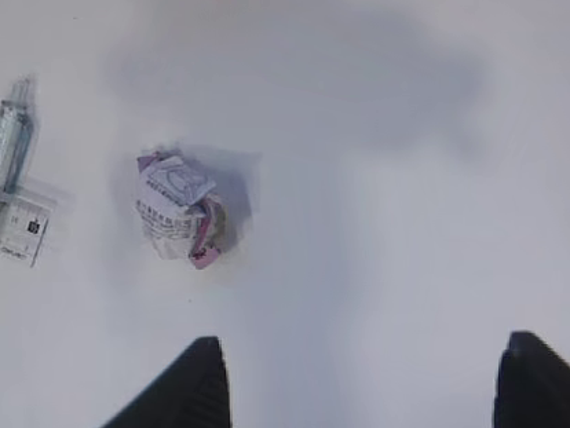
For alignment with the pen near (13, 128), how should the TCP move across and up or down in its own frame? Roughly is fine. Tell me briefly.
Shift 6 in to the left and 1 in down.

